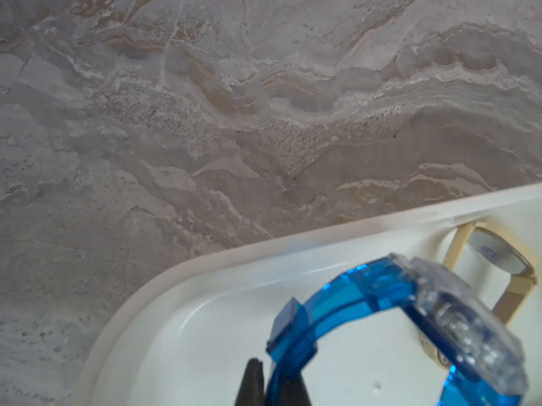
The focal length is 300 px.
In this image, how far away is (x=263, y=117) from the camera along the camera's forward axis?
0.172 metres

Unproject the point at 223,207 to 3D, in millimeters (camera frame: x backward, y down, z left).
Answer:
(-162, 2, 25)

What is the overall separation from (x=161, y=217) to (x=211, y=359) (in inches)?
2.80

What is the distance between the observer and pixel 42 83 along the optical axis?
0.531 ft

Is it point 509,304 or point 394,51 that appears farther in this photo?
point 394,51

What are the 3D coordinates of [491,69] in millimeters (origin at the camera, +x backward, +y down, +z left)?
(-195, -84, -147)

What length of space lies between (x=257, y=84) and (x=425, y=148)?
0.355 ft

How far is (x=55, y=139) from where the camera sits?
15.8 cm

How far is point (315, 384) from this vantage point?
0.483 ft

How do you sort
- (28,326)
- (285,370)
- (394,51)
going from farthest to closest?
(394,51)
(28,326)
(285,370)

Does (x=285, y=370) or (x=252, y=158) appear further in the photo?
(x=252, y=158)

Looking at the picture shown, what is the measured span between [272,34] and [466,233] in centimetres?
15.1

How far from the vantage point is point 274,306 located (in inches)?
5.94

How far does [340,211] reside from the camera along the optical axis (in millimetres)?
168

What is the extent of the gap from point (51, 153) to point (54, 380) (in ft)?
0.344

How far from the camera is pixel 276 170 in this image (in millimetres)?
168

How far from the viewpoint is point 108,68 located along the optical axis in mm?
167

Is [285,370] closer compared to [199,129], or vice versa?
[285,370]

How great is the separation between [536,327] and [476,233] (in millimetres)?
65

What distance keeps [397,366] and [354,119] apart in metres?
0.131

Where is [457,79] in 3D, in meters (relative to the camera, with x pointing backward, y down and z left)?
(-0.191, -0.075, -0.122)

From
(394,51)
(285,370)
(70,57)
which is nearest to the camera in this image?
(285,370)

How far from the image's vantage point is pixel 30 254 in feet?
0.489
